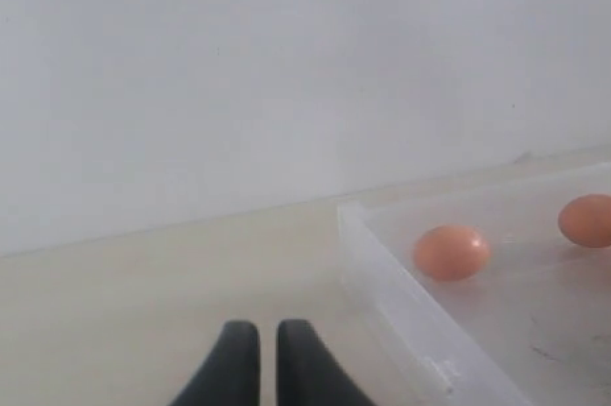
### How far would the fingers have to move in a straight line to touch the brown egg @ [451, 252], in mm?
Estimated at 387 millimetres.

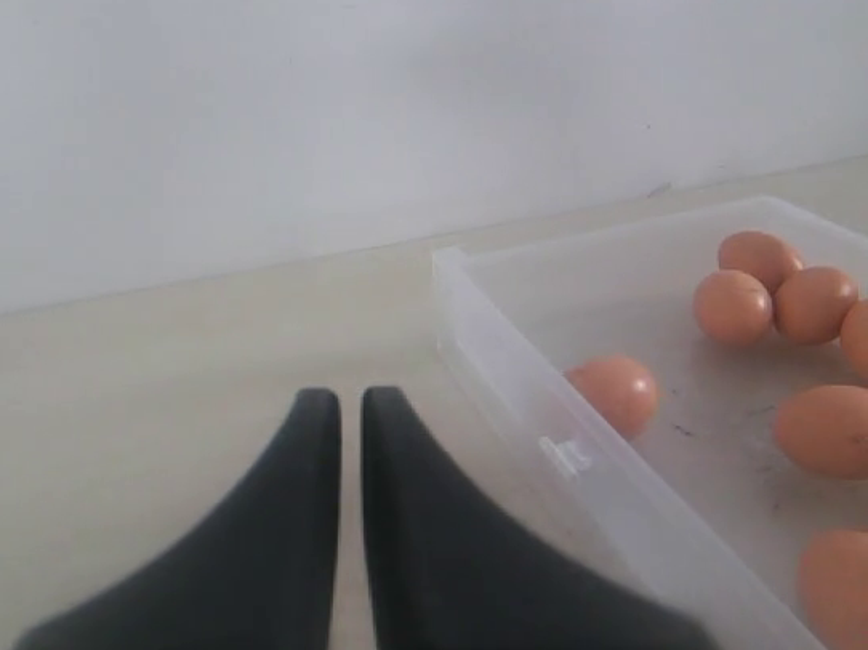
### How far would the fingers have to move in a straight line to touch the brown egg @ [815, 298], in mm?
Estimated at 403 millimetres.

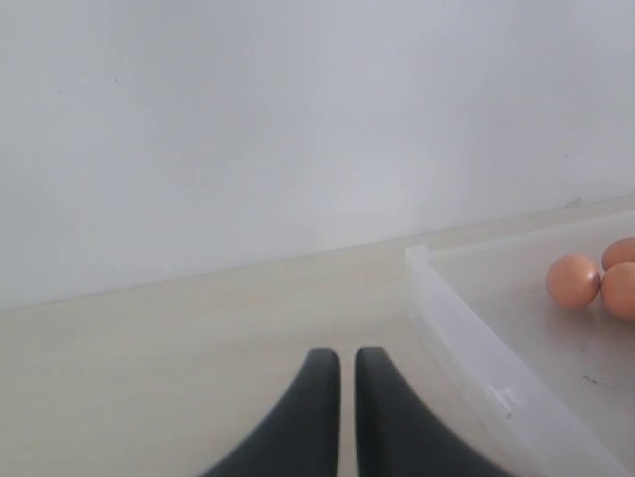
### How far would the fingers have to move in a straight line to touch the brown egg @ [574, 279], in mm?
Estimated at 408 millimetres.

